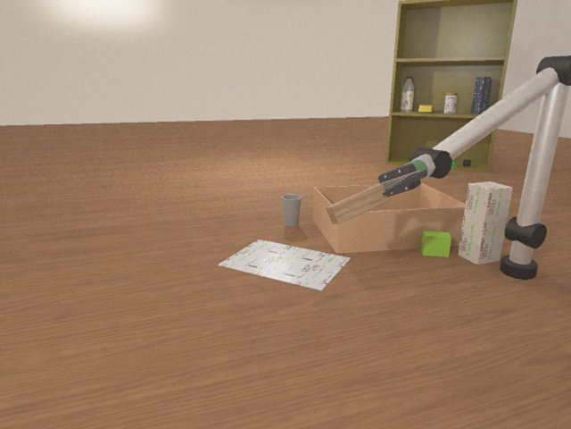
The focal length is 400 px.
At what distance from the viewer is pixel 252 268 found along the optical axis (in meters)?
1.052

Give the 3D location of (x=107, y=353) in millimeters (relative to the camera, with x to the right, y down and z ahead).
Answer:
(-316, 247, 719)

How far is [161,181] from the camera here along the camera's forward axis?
197.6 cm

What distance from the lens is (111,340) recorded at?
2.474ft

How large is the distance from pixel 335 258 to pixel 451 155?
403 mm

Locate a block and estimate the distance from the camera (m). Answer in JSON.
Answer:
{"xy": [435, 244], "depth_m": 1.123}

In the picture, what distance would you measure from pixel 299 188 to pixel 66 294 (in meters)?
1.145

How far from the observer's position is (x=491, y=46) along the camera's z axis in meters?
2.193

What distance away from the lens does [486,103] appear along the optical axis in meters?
2.186

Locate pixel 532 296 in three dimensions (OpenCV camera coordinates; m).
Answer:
(0.562, 0.186, 0.921)

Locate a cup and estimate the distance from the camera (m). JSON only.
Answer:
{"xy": [291, 209], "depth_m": 1.344}

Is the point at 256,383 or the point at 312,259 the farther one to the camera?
the point at 312,259

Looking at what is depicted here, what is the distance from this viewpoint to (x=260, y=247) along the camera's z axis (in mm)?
1191

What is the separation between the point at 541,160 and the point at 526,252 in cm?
22.6

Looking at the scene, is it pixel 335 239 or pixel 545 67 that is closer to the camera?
pixel 545 67

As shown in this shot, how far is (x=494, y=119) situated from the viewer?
34.89 inches

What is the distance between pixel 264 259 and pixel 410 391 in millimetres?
557

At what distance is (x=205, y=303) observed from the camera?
88.5cm

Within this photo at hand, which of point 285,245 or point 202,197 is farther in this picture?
point 202,197
